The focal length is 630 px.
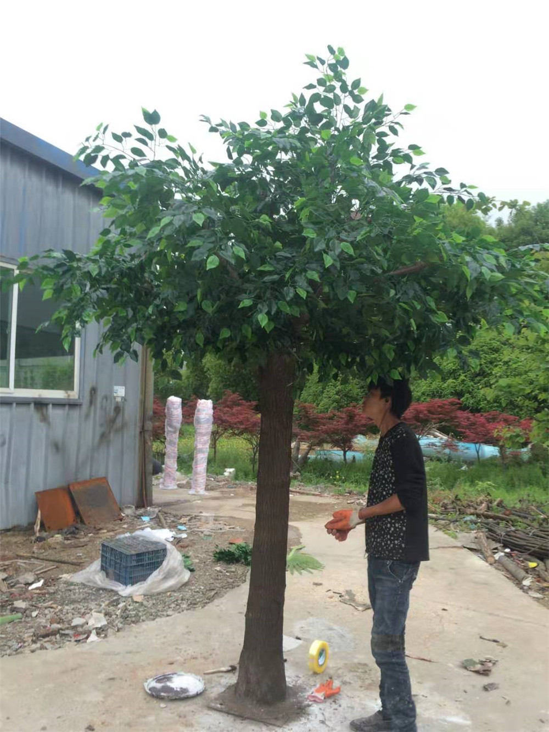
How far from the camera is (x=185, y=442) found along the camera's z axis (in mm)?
19953

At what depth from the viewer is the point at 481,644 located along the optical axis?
4473 millimetres

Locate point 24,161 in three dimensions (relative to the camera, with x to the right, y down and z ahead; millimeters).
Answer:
(-2715, -2228, 6836)

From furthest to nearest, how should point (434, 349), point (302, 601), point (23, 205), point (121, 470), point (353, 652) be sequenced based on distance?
1. point (121, 470)
2. point (23, 205)
3. point (302, 601)
4. point (353, 652)
5. point (434, 349)

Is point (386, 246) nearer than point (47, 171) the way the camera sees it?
Yes

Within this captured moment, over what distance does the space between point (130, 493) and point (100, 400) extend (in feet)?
4.64

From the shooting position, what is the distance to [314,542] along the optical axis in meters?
7.44

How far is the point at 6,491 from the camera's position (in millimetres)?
6695

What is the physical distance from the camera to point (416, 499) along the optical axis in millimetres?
3045

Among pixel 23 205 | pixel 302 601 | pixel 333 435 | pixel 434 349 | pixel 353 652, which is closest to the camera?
pixel 434 349

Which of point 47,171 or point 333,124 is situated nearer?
point 333,124

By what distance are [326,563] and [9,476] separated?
138 inches

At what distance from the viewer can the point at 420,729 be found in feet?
10.6

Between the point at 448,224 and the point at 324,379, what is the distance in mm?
1235

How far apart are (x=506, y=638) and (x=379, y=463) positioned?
2316 millimetres

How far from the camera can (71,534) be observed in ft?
23.0

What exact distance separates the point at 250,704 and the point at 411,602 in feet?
8.04

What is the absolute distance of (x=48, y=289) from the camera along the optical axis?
3.04 meters

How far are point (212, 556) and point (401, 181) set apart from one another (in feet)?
15.1

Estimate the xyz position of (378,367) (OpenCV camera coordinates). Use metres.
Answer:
(0.53, 0.01, 3.20)

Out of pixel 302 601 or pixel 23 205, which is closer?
pixel 302 601

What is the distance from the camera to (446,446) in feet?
44.1

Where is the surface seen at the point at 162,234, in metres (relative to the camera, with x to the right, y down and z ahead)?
(-0.45, -0.53, 2.50)
